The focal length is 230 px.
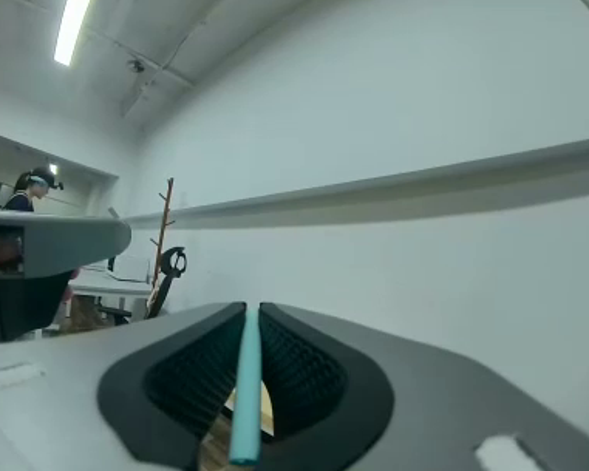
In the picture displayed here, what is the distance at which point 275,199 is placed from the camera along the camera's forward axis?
1.333 metres

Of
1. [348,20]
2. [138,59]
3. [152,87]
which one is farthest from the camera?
[152,87]

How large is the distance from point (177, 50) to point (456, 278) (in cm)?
267.2

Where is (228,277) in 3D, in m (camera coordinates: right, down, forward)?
(-0.436, 0.289, 1.534)

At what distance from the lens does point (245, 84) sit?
1550 mm

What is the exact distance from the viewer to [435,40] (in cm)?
78.0

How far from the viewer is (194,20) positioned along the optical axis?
1.506 metres

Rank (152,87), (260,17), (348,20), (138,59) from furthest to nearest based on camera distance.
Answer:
(152,87)
(138,59)
(260,17)
(348,20)

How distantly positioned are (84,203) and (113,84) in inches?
185.23

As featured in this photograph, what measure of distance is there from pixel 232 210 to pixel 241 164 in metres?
0.360

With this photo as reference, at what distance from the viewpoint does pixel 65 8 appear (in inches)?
29.47

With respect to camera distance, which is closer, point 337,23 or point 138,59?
point 337,23

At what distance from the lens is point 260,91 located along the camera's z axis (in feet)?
4.645

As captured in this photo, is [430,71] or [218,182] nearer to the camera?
[430,71]

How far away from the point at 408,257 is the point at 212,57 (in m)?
2.491

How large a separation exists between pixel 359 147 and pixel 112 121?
3832 millimetres

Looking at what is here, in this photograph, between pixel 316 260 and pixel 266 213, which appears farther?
pixel 266 213

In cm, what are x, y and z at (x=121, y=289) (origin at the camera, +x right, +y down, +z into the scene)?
(-119.8, 43.7, 139.3)

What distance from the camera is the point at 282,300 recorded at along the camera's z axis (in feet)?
4.173

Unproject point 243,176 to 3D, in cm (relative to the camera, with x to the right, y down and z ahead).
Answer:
(-31.0, -35.9, 137.6)

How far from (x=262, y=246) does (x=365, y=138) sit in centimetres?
83.3

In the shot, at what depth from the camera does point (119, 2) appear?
1.126 m

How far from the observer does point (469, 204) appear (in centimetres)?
82.9
